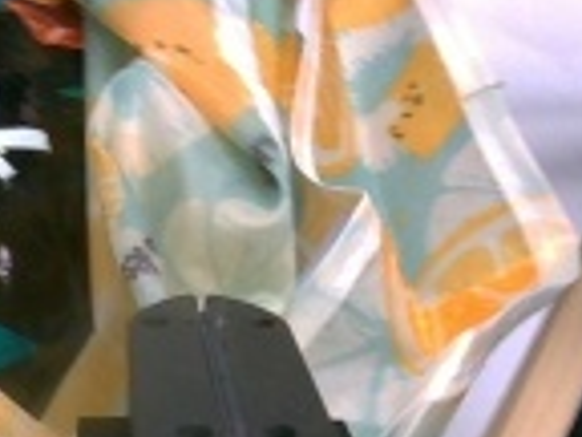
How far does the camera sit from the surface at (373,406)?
I'd say 15.0 cm.
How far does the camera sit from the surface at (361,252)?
I'd say 16.8 cm.
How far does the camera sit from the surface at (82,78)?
I'd say 18.2 cm.
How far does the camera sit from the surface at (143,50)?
I'd say 17.7 cm.
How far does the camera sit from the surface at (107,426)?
I'd say 9.1 cm.
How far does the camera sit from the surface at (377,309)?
I'd say 16.5 cm.
